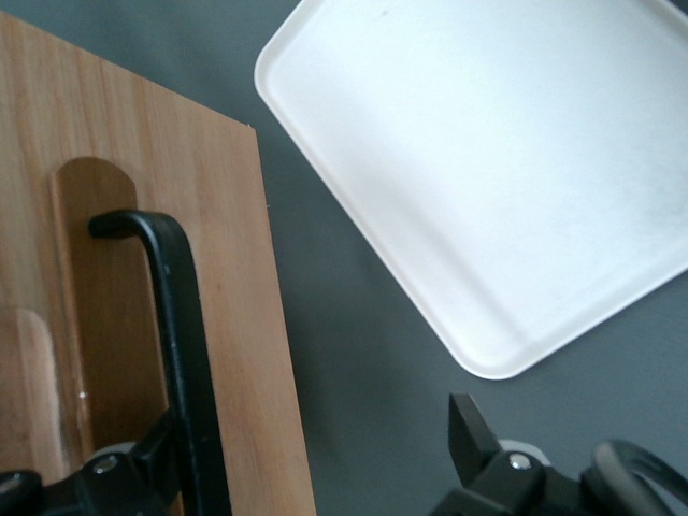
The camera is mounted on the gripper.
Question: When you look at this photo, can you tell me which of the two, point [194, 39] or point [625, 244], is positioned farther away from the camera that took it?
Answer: It would be point [194, 39].

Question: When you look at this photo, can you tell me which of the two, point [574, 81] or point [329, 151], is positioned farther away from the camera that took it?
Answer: It would be point [329, 151].

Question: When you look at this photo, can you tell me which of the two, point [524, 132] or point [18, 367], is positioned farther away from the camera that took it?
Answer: It would be point [524, 132].

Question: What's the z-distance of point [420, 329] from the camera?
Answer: Around 36.0 cm.

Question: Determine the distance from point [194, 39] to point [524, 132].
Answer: Just about 36.3 cm.

